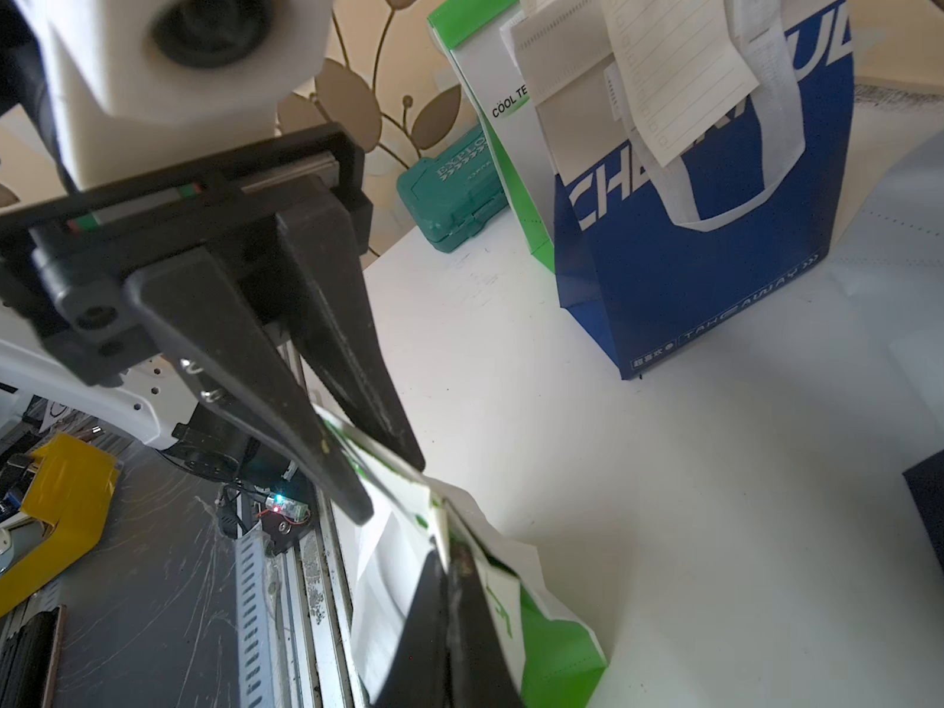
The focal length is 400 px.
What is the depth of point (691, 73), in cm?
23.3
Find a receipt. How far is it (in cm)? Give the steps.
Position in the image: (686, 74)
Opposite edges: (624, 86), (731, 40)
Span in the image = √((731 - 624)² + (86 - 40)²) = 116 px
Actual span ≈ 6.9 cm
Depth = focal length · actual span / span in the image = 400 · 6.9 / 116 = 23.8 cm
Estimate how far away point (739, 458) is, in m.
0.291
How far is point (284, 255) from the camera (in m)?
0.135
